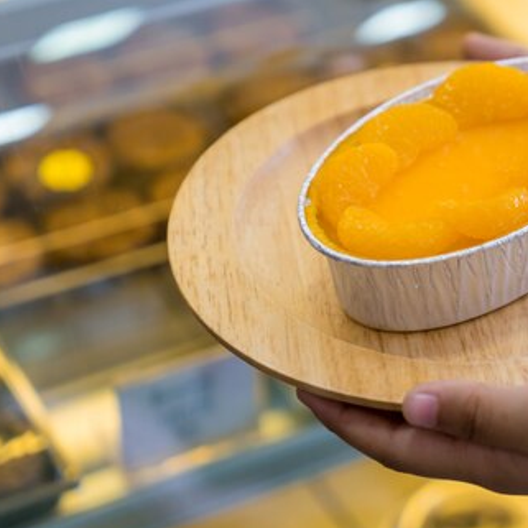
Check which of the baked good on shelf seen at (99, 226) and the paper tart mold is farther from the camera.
baked good on shelf
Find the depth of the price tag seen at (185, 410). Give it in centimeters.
95.6
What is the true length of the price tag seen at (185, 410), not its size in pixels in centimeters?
7.5
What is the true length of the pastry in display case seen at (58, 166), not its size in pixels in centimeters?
5.9
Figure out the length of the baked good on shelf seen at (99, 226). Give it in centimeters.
5.8
